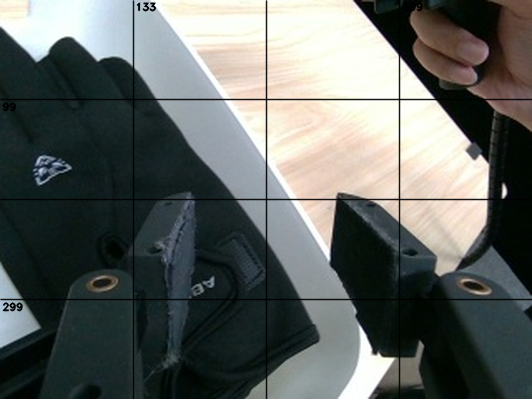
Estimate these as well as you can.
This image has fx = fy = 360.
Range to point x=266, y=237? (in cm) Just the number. 22
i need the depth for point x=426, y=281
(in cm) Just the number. 8
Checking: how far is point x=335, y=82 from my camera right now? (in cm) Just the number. 49
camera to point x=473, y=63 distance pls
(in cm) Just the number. 23
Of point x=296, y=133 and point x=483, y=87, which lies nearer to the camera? point x=483, y=87
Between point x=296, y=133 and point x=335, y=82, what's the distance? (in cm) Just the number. 14
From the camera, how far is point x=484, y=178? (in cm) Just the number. 59
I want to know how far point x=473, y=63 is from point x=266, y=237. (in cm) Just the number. 16
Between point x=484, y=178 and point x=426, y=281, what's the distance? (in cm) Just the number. 60
